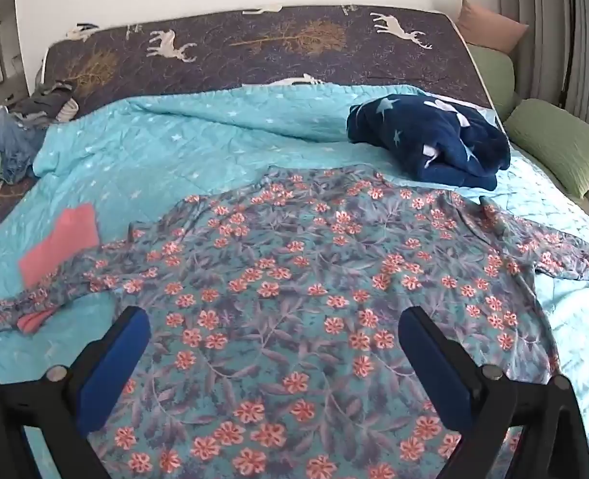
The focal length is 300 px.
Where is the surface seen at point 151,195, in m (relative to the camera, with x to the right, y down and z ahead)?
(-0.244, -0.074, 0.466)

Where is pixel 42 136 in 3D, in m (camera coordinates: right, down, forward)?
(-0.934, -0.375, 0.764)

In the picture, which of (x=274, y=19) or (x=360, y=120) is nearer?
(x=360, y=120)

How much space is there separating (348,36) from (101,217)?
42.18 inches

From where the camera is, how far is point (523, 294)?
24.3 centimetres

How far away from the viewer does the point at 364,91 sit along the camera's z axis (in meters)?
0.860

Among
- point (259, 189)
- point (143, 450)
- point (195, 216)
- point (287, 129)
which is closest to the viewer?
point (143, 450)

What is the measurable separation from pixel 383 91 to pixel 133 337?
1.020 meters

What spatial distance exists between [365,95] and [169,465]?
39.02 inches

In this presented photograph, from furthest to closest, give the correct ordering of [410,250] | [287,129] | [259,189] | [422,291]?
[287,129] → [259,189] → [410,250] → [422,291]

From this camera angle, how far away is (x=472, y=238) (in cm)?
32.2

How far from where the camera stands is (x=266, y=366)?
8.34 inches

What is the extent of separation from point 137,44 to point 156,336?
4.101 feet

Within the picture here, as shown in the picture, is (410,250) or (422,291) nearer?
(422,291)

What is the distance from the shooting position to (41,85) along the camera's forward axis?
0.780m

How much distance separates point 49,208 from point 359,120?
0.783 m

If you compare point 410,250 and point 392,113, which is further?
point 392,113

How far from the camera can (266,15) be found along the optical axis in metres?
0.976

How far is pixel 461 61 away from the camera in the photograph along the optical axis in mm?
943

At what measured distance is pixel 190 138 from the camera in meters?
0.760

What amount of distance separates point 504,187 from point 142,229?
0.618m

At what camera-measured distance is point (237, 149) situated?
72.0 cm

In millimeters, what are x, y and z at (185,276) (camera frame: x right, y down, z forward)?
(-112, 39, 291)
